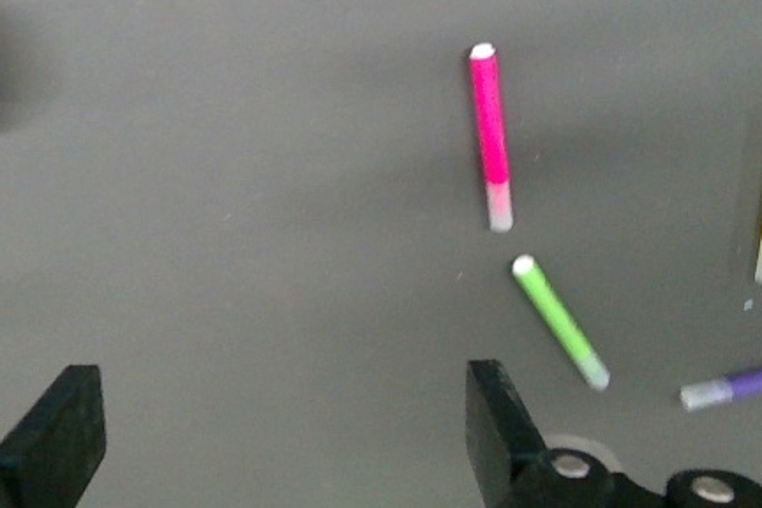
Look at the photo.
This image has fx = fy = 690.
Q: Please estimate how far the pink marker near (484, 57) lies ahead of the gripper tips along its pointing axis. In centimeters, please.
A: 28.9 centimeters.
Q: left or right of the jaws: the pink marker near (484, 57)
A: Right.
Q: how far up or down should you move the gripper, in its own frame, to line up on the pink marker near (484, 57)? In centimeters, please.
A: Up: 10.0 centimeters.
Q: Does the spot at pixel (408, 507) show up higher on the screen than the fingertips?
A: No.
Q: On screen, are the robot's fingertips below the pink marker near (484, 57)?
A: Yes.
